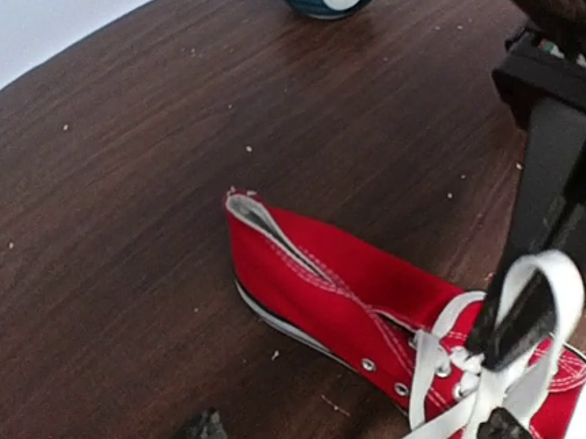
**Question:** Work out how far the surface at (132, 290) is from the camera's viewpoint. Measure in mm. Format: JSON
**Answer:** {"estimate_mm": 281}

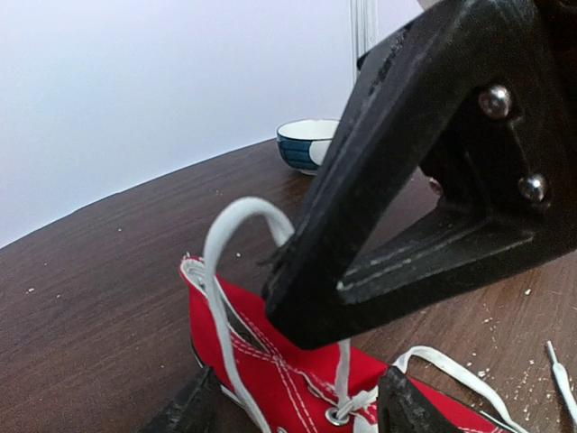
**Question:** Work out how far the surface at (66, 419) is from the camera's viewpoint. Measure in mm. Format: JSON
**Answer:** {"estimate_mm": 137}

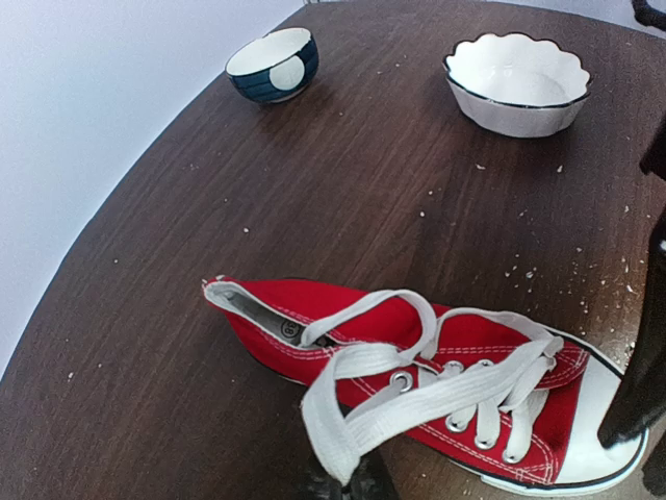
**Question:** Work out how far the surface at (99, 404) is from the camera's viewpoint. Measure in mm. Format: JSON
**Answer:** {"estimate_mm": 254}

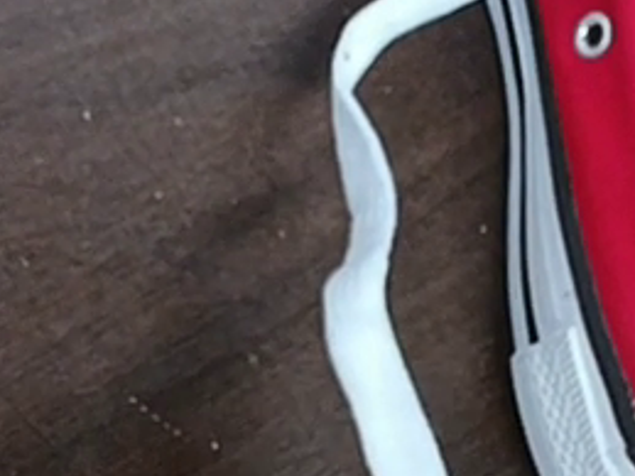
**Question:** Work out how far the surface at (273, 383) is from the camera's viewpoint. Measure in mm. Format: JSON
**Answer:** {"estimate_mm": 148}

